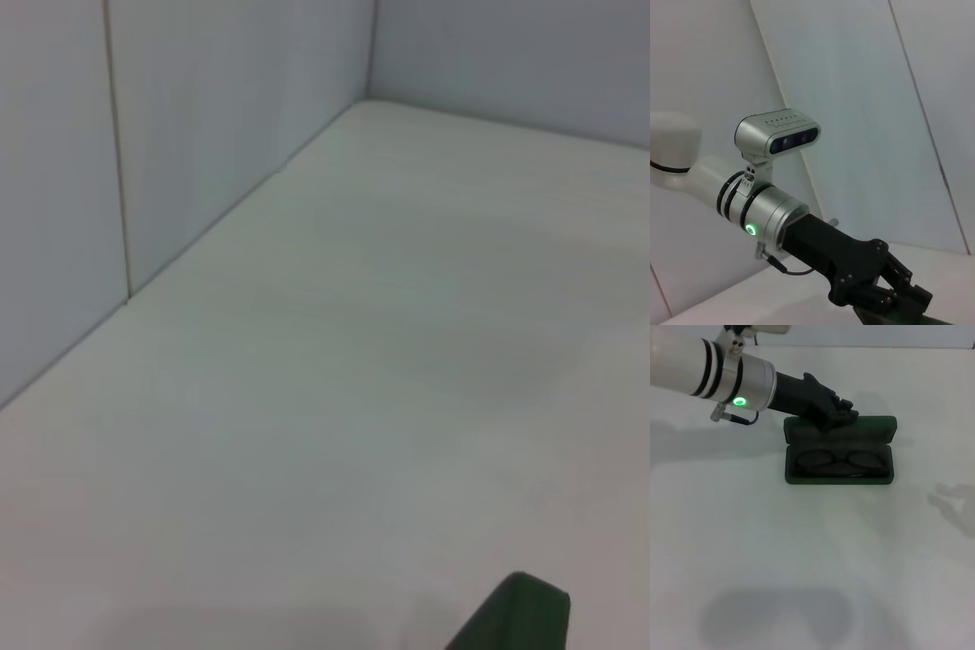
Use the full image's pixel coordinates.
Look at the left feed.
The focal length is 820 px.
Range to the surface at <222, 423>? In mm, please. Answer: 384 mm
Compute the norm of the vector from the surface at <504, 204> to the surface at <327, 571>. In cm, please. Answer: 34.5 cm
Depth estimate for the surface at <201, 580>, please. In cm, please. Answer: 31.3 cm
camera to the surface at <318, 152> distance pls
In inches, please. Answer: 25.1 in
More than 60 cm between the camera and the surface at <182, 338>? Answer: No
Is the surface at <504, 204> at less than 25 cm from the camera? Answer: No
